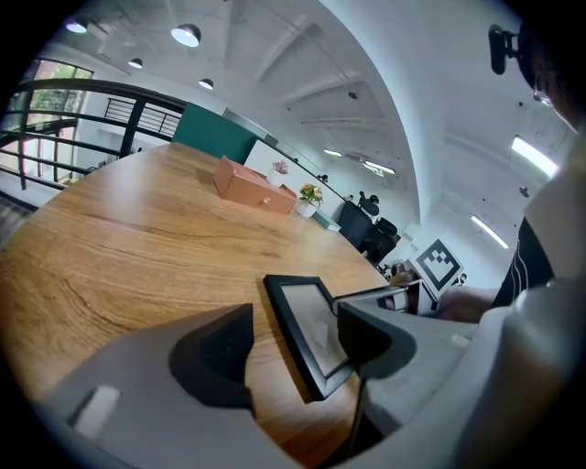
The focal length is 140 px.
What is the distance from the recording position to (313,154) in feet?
18.789

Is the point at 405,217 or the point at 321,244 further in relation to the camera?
the point at 405,217

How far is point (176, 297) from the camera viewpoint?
99 millimetres

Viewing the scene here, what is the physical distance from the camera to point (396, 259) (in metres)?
4.112

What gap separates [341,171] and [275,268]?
6269 millimetres

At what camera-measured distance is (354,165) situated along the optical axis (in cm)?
507.2

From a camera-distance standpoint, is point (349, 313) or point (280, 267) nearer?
point (349, 313)

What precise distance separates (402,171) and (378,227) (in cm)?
322.5

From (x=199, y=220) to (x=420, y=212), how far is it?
4495 millimetres

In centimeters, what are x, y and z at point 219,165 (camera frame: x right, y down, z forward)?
(-22.8, -21.4, 36.3)

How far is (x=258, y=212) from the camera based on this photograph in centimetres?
36.7

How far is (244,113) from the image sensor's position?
399.1cm

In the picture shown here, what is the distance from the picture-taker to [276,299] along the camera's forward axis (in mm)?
158

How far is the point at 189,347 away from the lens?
37 millimetres

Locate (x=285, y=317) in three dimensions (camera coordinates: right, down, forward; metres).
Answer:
(-0.010, 0.092, 0.142)

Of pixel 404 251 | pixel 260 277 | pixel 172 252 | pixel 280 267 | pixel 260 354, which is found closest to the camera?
pixel 260 354

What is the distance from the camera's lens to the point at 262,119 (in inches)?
170.45

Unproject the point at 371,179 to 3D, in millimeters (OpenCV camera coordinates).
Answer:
(3008, -2188, 4802)

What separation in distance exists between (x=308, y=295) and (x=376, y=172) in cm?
552.0

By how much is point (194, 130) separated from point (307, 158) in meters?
6.134

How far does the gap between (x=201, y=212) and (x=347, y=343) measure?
0.273m

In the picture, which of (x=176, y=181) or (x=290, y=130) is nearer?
(x=176, y=181)

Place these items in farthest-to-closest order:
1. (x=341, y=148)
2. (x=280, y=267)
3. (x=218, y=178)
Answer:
1. (x=341, y=148)
2. (x=218, y=178)
3. (x=280, y=267)
